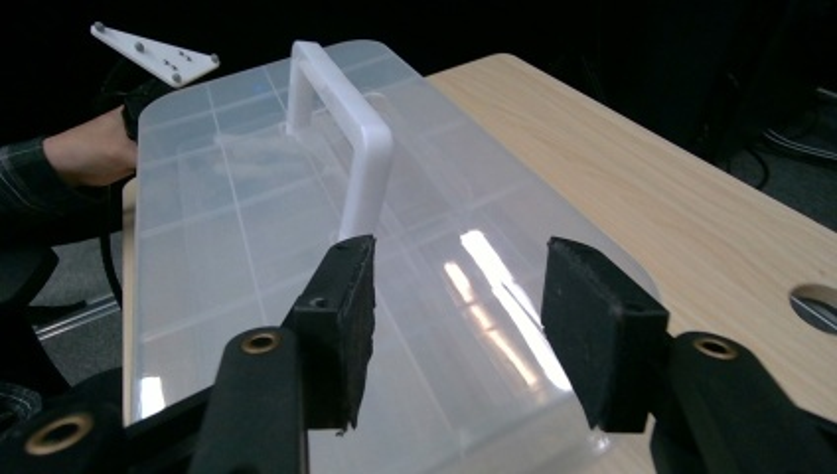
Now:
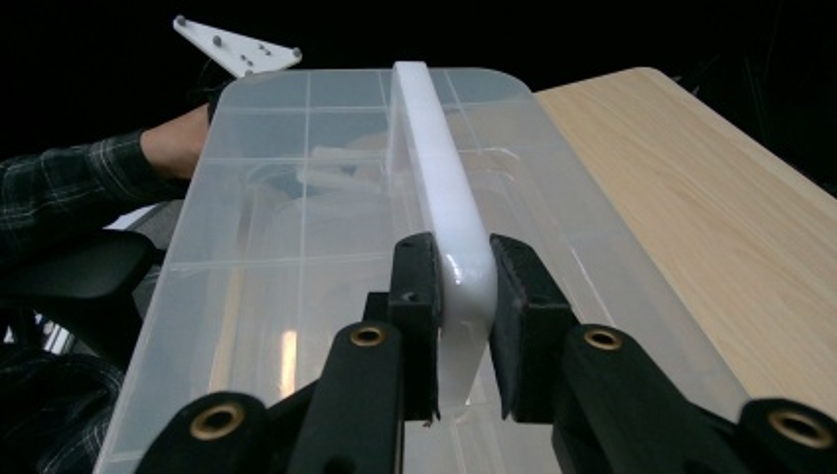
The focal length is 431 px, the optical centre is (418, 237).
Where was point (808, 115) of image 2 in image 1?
[635, 99]
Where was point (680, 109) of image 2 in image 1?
[533, 81]
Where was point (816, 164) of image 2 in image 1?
hidden
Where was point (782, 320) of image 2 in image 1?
[625, 213]
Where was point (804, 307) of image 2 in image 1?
[637, 202]
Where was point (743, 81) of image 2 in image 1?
[585, 76]
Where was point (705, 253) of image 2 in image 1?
[566, 178]
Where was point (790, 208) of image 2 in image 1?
[620, 139]
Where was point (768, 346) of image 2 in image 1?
[618, 232]
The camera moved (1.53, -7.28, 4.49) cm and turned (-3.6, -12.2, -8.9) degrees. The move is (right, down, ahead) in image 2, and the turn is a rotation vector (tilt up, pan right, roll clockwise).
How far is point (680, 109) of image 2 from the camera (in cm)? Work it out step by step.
Same point in image 1: (533, 81)
Lens distortion: small
With the camera's turn undone = (533, 81) rotated by (3.6, 12.2, 8.9) degrees = (672, 63)
Parallax in y = 63 - 109 = -46 px
Pixels from centre = 63 - 237 = -174 px
Depth = (focal length · move down - pixels from centre · move ahead) / parallax = (431 · (-7.28) - (-174) · 4.49) / (-46) = (-3137.68 - (-781.26)) / (-46) = -2356.42 / (-46) = 51.2 cm
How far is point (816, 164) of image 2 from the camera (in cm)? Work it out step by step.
Same point in image 1: hidden, so can't triangulate
Depth by eye ≈ 116.2 cm
